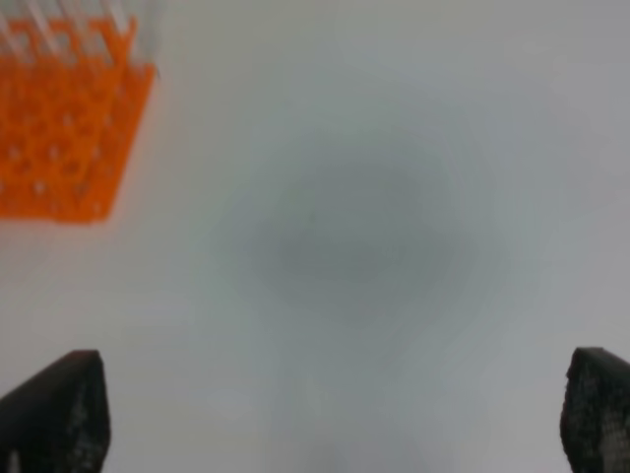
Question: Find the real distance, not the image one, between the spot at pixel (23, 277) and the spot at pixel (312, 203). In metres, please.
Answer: approx. 0.172 metres

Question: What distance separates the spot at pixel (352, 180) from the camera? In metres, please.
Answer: approx. 0.356 metres

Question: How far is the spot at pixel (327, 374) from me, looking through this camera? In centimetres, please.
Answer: approx. 30.1 centimetres

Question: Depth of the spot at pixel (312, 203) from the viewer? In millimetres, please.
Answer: approx. 350 millimetres

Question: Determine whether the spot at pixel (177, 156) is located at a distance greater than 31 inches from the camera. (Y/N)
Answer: N

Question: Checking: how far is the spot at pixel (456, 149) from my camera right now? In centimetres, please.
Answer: approx. 36.1 centimetres

